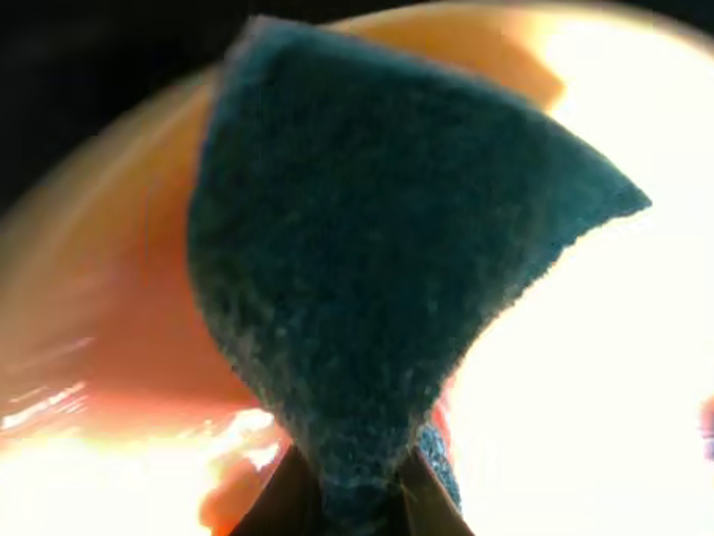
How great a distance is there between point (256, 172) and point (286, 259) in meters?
0.013

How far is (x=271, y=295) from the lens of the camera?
0.241ft

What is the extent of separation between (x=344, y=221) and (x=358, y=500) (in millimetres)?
41

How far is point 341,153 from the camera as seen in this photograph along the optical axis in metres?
0.071

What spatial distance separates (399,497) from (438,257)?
33mm

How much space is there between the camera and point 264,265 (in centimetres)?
7.3

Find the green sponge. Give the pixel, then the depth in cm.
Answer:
(382,268), 7.3 cm

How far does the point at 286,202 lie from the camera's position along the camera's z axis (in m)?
0.071

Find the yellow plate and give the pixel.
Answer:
(665, 301)

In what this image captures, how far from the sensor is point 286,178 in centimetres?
7.1

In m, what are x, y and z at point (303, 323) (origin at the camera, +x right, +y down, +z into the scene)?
(-0.008, 0.008, 0.074)

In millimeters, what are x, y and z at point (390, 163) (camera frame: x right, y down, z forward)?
(5, -15, 72)

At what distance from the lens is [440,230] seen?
74mm

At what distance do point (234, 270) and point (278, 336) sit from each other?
0.038 ft

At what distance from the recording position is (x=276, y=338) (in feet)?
0.244

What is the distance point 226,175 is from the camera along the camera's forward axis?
0.237ft
